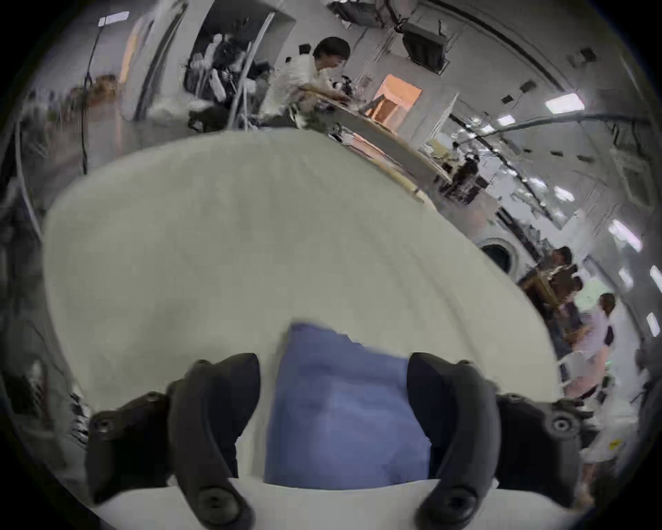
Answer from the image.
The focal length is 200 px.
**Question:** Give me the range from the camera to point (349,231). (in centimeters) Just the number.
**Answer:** 31.8

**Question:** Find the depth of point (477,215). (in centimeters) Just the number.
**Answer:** 123.0

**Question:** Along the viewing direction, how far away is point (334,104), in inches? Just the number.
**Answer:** 34.2

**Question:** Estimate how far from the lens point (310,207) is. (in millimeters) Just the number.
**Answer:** 314

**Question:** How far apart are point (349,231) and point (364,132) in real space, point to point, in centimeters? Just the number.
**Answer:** 97.8

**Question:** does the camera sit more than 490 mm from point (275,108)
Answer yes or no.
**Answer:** Yes

